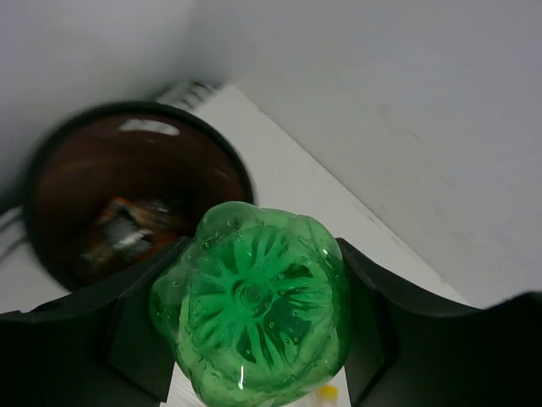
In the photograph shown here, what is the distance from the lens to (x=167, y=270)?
114 millimetres

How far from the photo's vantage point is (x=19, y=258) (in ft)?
1.407

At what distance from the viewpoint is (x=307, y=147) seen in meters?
0.701

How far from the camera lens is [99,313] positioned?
0.239 feet

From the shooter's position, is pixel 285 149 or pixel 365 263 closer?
pixel 365 263

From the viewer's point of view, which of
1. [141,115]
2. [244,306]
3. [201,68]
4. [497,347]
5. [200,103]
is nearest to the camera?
[497,347]

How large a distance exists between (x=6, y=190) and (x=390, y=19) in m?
0.641

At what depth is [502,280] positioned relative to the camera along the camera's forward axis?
67.3 centimetres

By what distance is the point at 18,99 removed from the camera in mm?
422

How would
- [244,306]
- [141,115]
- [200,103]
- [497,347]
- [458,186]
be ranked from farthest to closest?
1. [200,103]
2. [458,186]
3. [141,115]
4. [244,306]
5. [497,347]

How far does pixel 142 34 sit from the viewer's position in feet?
1.787

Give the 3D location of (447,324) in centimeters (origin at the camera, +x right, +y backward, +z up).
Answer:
(2.5, -4.7, -1.7)

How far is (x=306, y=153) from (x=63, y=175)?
488 millimetres

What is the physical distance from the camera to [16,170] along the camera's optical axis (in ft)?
1.682

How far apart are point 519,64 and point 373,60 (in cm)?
18.9

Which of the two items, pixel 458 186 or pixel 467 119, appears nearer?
pixel 467 119

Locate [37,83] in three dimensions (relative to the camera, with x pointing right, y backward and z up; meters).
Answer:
(-0.311, -0.431, 0.164)

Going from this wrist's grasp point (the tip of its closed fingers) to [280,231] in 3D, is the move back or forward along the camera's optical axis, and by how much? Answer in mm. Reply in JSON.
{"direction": "back", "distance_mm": 40}

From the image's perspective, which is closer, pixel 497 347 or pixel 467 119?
pixel 497 347

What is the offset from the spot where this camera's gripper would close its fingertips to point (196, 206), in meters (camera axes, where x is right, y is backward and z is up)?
(-0.096, -0.291, 0.019)

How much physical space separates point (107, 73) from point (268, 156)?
314mm

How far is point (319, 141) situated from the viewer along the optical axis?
67.2 centimetres

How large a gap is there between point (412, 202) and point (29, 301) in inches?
25.51

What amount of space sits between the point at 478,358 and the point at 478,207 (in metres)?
0.641

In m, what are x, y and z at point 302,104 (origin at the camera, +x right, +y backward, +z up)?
(0.056, -0.632, 0.197)

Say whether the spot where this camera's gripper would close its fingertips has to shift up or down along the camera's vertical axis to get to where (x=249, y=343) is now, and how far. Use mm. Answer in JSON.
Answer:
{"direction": "down", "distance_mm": 22}

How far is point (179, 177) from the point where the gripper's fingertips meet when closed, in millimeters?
292
